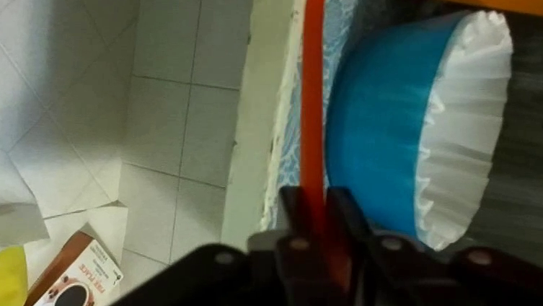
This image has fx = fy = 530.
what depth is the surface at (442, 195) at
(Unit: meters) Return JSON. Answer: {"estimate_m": 0.283}
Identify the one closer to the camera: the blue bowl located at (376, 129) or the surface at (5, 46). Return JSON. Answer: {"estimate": "blue bowl located at (376, 129)"}
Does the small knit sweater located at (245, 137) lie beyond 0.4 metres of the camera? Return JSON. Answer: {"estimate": null}
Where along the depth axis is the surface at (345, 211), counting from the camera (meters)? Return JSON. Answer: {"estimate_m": 0.152}
